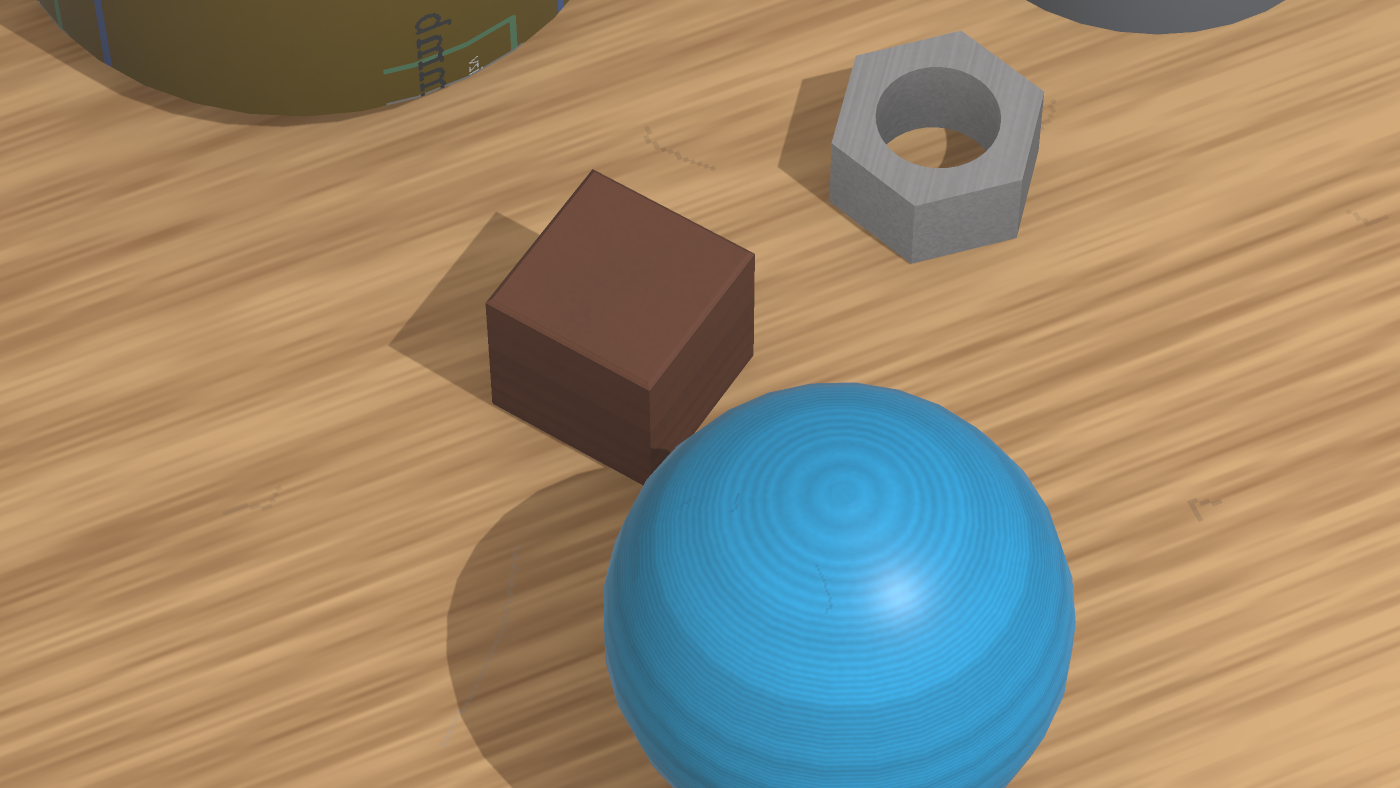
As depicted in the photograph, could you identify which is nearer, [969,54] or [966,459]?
[966,459]

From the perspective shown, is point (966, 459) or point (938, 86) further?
point (938, 86)

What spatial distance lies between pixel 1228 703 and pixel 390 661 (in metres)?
0.106

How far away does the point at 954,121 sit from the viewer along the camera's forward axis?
2.149ft

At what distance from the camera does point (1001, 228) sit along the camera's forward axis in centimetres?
64.4

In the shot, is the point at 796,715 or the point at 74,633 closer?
the point at 796,715

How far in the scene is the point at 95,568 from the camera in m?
0.619

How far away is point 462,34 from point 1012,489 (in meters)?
0.118

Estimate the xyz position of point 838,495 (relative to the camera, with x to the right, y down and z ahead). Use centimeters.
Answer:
(1.6, 1.2, 55.8)

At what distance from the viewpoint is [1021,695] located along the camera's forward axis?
22.23 inches

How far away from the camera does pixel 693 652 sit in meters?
0.560

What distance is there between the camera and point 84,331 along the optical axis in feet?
2.097

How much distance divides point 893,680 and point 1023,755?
0.026 meters

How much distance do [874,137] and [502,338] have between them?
59 mm

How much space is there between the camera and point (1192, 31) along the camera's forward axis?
66.6 cm

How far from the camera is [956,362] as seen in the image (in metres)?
0.636

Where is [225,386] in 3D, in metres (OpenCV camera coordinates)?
(-0.062, -0.001, 0.634)

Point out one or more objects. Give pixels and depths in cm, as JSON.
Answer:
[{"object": "ball", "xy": [838, 600], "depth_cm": 55.4}]
